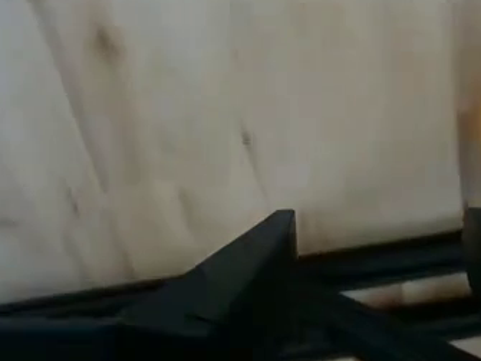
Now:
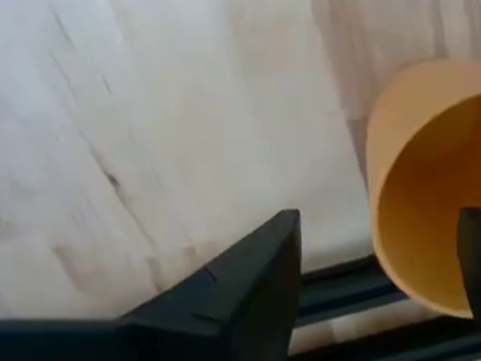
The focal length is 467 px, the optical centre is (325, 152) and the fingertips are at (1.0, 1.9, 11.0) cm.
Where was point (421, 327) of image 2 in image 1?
[467, 298]
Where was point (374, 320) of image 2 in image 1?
[437, 286]
